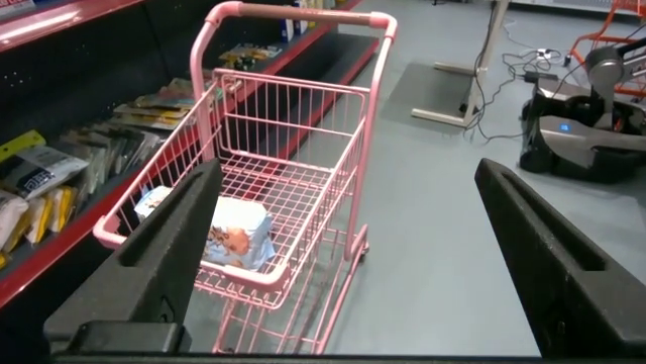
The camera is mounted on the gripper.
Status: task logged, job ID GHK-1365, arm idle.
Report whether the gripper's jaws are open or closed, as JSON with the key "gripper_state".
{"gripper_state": "open"}
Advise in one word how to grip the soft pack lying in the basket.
Gently
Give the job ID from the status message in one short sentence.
The job ID is GHK-1365.
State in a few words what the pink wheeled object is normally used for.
Carrying goods while shopping
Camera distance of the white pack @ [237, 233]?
0.54 m
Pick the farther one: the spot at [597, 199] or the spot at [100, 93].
the spot at [597, 199]
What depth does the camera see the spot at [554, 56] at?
2.47 m
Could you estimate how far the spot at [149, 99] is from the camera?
1.16 m
